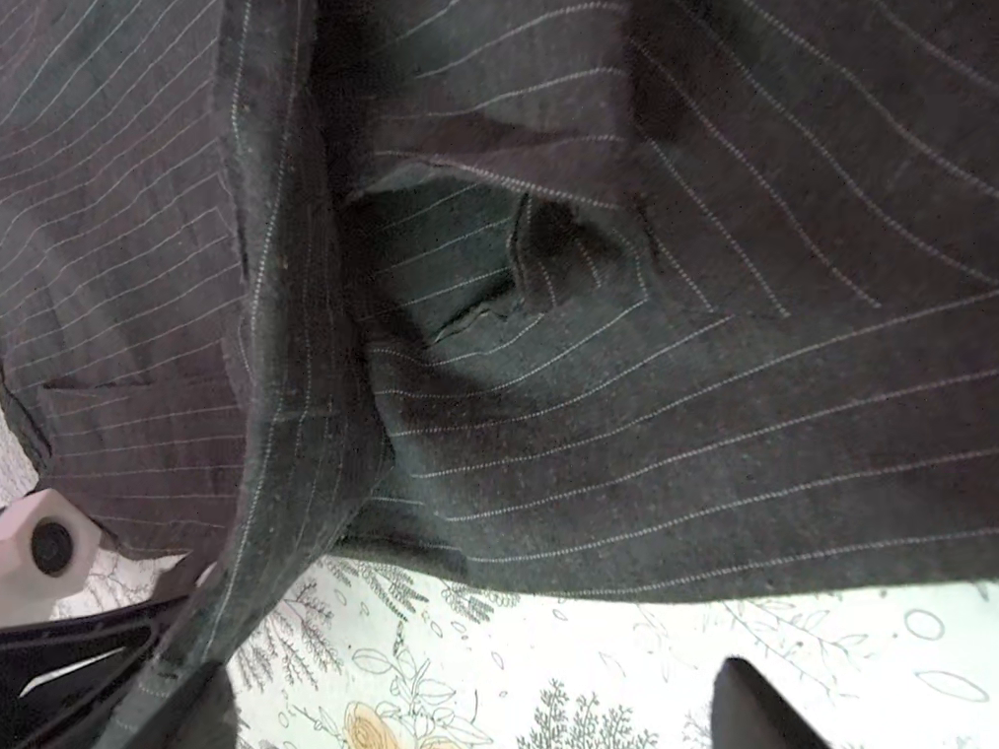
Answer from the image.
displacement to the cloth at (653,172), fingertip origin, gripper axes
Reply in plain English. Roughly 4.1 cm to the right, 5.0 cm up and 8.3 cm forward.
